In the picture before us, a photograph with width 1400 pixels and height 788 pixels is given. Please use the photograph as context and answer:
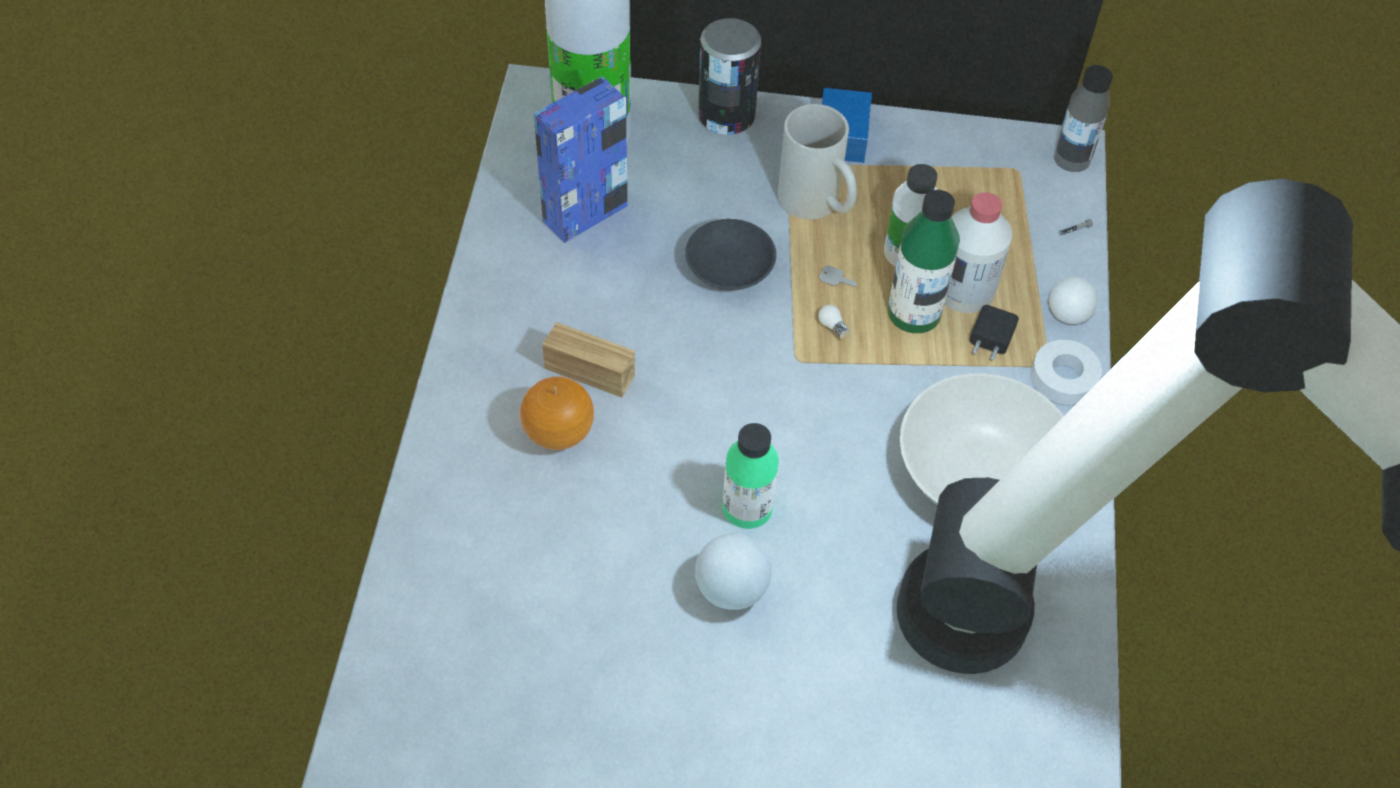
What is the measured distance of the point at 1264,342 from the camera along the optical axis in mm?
978

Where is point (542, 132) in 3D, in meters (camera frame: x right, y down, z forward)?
(-0.159, -0.264, 1.582)

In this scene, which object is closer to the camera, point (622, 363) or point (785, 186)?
point (622, 363)

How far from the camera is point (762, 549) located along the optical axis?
4.660ft

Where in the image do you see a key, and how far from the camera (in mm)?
(834, 277), 1669 mm

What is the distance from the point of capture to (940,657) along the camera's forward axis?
55.09 inches

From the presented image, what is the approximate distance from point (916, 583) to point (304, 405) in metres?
1.220

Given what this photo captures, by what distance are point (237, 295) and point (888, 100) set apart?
1.059m

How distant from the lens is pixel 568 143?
1.578 metres

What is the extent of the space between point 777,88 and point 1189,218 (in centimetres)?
83.4

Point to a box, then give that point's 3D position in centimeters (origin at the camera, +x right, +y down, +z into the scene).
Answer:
[582, 158], at (-12.1, -24.2, 161.1)

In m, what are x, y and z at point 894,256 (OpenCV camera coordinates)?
(0.207, -0.147, 1.673)

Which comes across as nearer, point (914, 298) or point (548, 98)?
point (914, 298)

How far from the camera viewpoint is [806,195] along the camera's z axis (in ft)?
5.538

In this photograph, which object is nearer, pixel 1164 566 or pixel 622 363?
pixel 622 363

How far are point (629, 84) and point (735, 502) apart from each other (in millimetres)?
522

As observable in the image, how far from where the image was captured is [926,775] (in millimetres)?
1360

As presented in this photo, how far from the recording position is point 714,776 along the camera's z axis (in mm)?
1355

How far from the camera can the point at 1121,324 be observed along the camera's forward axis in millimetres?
2475
